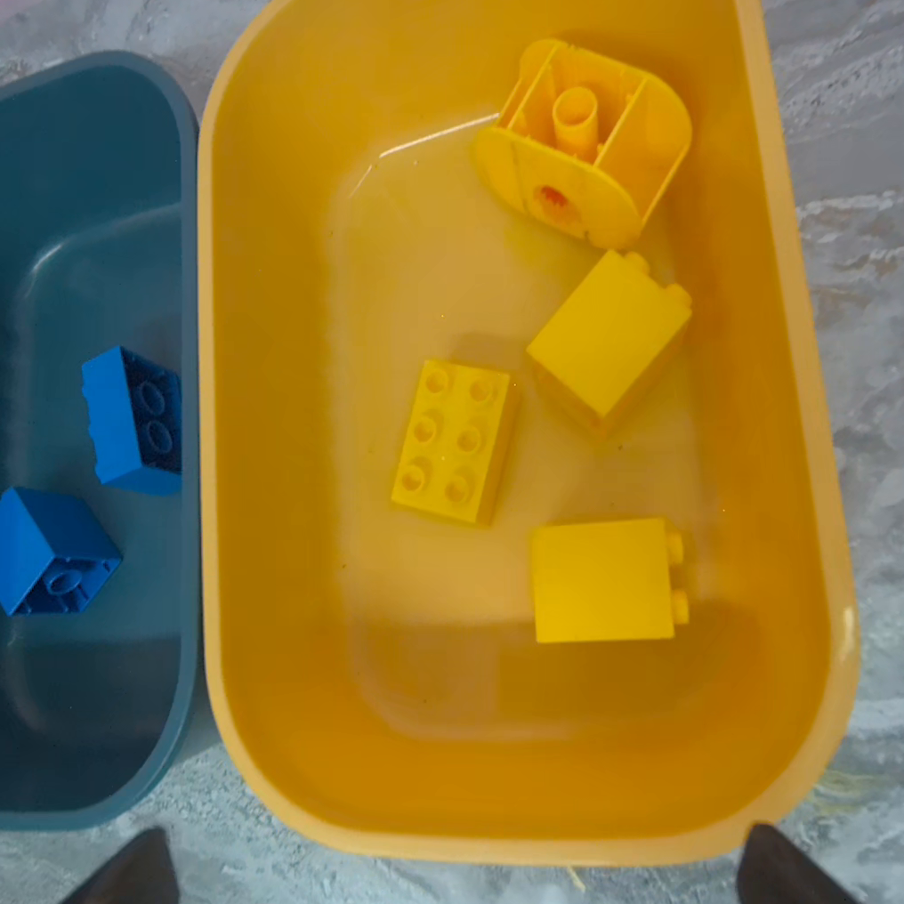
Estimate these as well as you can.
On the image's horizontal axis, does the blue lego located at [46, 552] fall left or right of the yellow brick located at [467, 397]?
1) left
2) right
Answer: 1
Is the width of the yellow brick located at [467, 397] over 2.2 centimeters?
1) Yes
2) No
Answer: 1
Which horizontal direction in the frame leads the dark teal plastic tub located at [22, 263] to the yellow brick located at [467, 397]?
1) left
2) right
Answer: 2
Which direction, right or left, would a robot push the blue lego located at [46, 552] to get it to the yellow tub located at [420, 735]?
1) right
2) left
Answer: 1
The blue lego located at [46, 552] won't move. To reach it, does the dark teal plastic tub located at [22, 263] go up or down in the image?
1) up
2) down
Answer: 2
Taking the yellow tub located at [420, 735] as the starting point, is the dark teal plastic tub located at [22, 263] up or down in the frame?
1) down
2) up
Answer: 2
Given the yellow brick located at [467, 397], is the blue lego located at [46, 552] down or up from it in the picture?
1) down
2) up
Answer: 1
